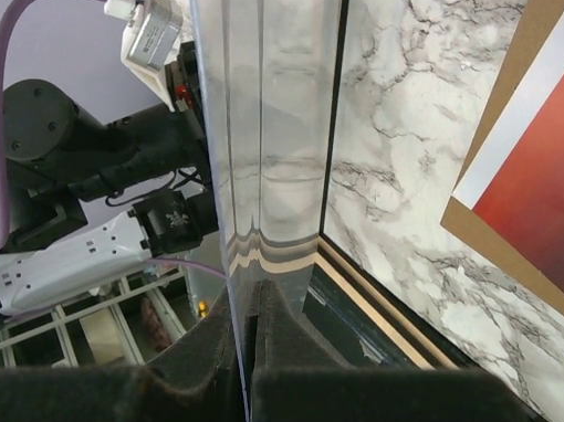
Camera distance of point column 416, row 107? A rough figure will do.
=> 31 centimeters
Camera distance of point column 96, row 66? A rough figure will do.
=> 74 centimeters
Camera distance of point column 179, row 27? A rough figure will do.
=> 30 centimeters
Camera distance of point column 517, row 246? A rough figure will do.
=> 27 centimeters
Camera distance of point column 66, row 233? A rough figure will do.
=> 37 centimeters
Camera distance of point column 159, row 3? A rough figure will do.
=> 29 centimeters
